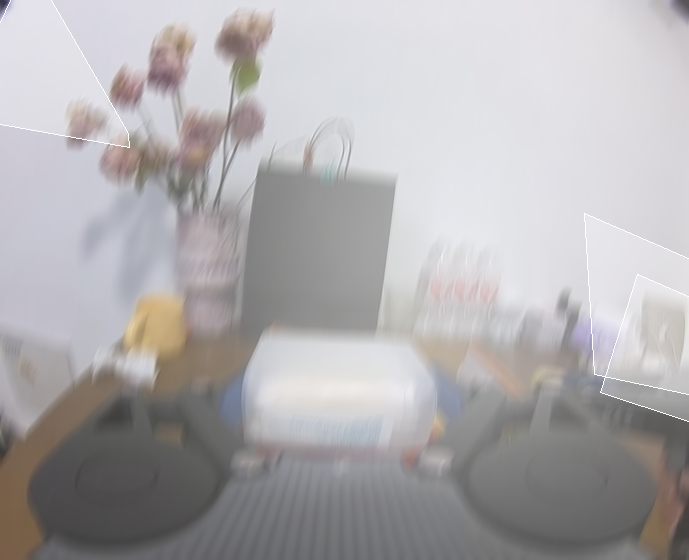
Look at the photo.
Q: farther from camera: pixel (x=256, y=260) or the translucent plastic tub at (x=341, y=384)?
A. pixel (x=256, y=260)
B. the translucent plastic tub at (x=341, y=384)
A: A. pixel (x=256, y=260)
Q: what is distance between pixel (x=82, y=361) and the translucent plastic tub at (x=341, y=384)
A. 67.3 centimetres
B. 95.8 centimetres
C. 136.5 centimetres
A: B. 95.8 centimetres
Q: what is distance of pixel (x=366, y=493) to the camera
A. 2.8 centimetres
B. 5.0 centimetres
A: B. 5.0 centimetres
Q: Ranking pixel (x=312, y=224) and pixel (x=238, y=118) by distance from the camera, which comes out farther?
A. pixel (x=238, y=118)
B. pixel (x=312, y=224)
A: B. pixel (x=312, y=224)
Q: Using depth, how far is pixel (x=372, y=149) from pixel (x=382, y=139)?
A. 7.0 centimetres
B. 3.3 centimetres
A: B. 3.3 centimetres
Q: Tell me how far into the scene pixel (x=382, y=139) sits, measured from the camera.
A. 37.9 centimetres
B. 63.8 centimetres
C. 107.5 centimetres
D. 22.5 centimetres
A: B. 63.8 centimetres
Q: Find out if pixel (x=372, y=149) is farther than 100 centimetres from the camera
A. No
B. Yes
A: A. No
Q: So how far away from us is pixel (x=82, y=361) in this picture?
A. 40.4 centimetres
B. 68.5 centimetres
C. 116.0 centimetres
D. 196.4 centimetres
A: B. 68.5 centimetres
